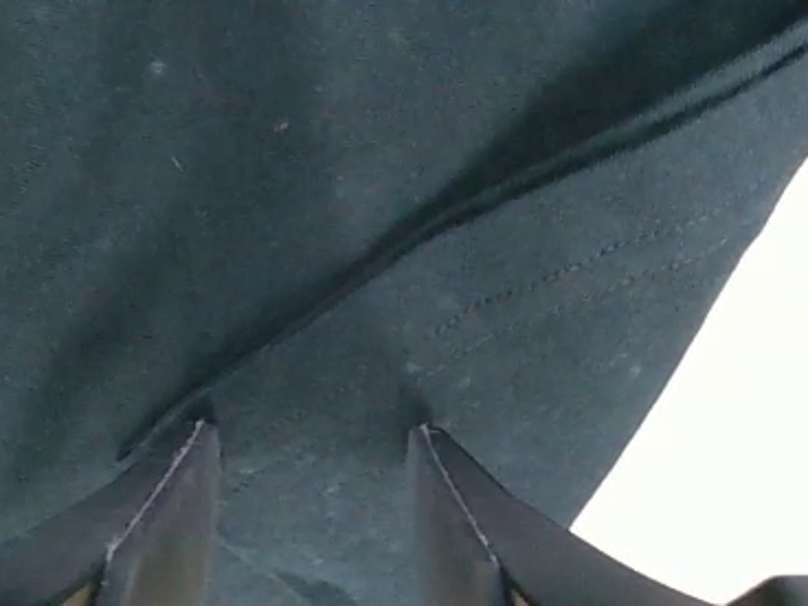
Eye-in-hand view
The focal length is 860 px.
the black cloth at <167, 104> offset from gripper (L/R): 2 centimeters left
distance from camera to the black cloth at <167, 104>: 12 centimeters
